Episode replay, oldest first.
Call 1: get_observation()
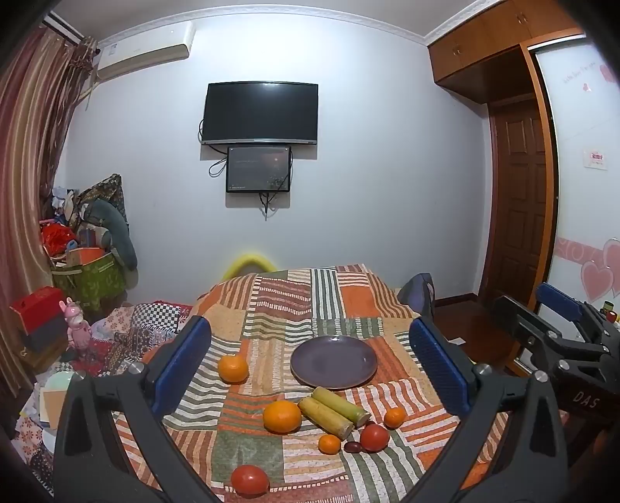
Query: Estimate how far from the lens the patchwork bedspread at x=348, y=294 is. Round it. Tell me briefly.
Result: Somewhere near 0.8 metres.
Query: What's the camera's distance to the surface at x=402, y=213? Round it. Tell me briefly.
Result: 1.7 metres or so.
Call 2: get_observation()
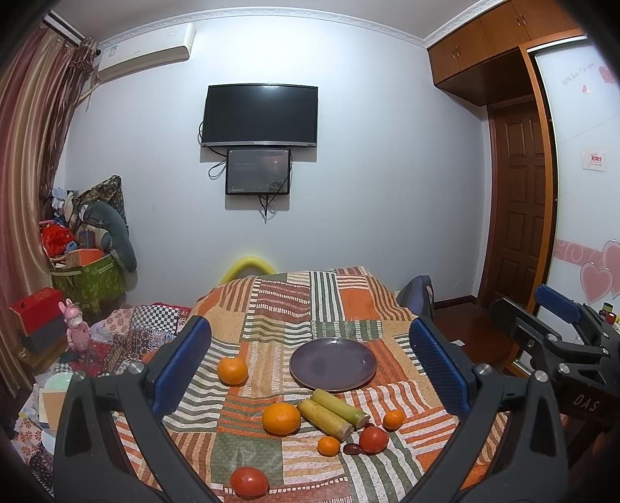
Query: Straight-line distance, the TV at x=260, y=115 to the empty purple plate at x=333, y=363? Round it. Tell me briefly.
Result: About 1.4 metres.
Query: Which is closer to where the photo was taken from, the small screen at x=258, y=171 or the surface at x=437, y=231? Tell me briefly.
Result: The small screen at x=258, y=171.
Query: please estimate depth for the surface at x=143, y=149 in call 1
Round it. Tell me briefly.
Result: The camera is 1.2 metres from the surface at x=143, y=149 in call 1.
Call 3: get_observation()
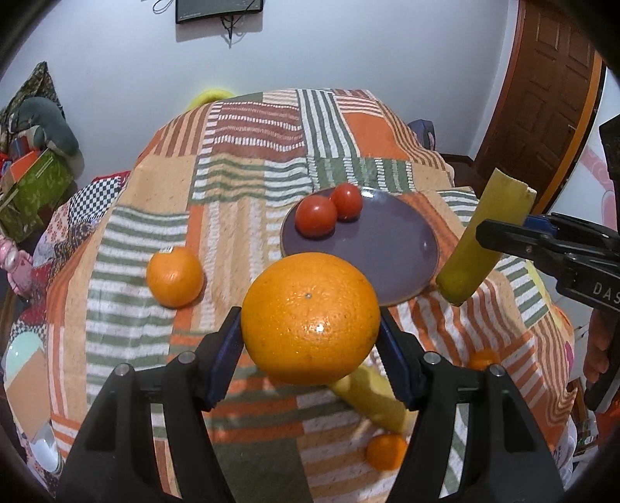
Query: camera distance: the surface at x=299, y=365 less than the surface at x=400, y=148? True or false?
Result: True.
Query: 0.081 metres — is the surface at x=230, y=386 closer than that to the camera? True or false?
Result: False.
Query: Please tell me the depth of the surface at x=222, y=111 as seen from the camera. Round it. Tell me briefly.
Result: The surface at x=222, y=111 sits about 0.4 metres away.
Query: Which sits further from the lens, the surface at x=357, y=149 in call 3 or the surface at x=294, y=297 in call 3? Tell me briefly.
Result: The surface at x=357, y=149 in call 3 lies farther out.
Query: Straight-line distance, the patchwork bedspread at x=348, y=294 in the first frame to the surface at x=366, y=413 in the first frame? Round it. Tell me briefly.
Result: The distance is about 0.5 metres.
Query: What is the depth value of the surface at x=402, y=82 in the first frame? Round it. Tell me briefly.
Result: It's about 1.5 metres away.
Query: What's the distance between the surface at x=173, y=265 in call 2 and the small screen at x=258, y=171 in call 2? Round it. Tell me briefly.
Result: Estimated: 0.9 metres.
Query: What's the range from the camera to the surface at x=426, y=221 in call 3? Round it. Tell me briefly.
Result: Its depth is about 0.3 metres.
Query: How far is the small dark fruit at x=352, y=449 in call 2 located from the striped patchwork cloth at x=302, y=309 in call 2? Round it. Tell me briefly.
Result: Just about 0.5 metres.
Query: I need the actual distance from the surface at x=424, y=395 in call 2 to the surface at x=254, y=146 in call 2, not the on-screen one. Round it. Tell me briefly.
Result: Close to 1.5 metres.
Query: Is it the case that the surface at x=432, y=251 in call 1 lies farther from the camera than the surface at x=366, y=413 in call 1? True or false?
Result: True.
